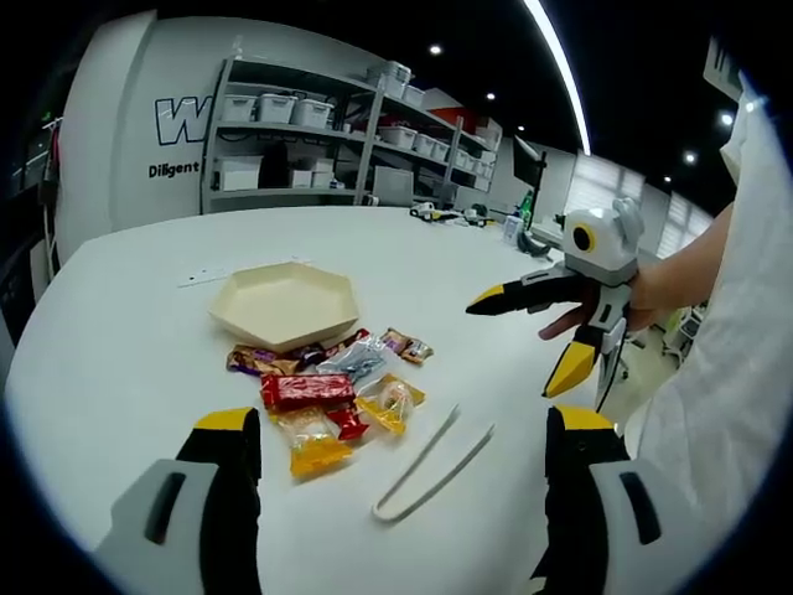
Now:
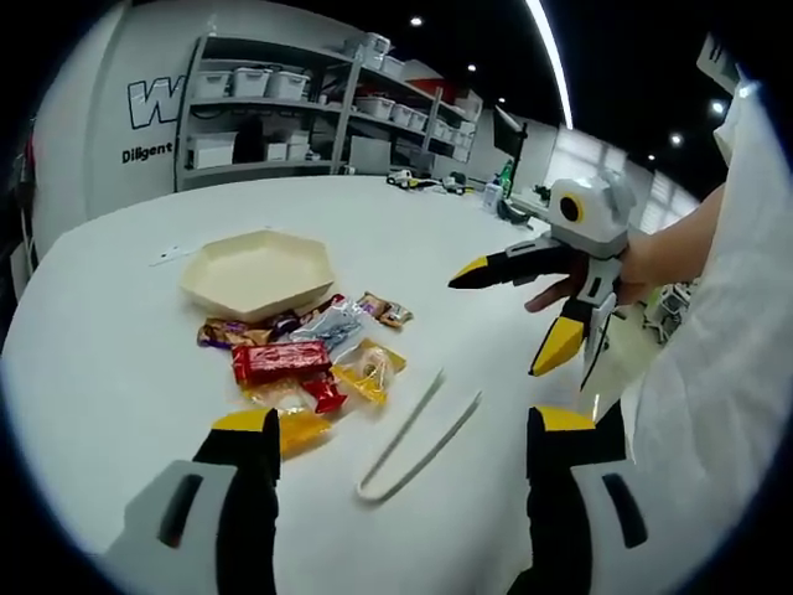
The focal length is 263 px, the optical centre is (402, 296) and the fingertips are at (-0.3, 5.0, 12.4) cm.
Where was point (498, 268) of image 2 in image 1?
[513, 295]
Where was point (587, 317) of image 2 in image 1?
[599, 342]
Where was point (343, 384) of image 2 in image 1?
[366, 415]
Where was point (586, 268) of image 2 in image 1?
[598, 296]
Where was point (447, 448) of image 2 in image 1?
[460, 476]
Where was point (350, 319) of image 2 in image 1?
[373, 354]
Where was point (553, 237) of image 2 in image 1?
[567, 266]
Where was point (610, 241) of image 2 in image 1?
[619, 268]
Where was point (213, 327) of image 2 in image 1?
[243, 354]
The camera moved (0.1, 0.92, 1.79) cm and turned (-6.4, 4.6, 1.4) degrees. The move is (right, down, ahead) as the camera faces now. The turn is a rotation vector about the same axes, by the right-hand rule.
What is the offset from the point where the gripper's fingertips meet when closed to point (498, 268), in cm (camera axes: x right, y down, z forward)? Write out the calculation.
Same point in image 1: (513, 295)
Lens distortion: too large to triangulate
Estimated depth ≈ 22.6 cm
Right of the camera ≈ 8.8 cm
Down from the camera ≈ -2.6 cm
From the fingertips = (right, down, depth) - fingertips = (8.8, -2.6, 22.6) - (-0.3, 5.0, 12.4) = (9.1, -7.6, 10.2) cm
Would the fingertips close on that exact spot? no
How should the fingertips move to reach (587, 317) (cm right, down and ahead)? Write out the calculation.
Same point in image 1: (599, 342)
Lens distortion: too large to triangulate
Estimated depth ≈ 15.6 cm
Right of the camera ≈ 13.6 cm
Down from the camera ≈ 1.5 cm
From the fingertips = (right, down, depth) - fingertips = (13.6, 1.5, 15.6) - (-0.3, 5.0, 12.4) = (13.9, -3.5, 3.2) cm
Would the fingertips close on that exact spot? no
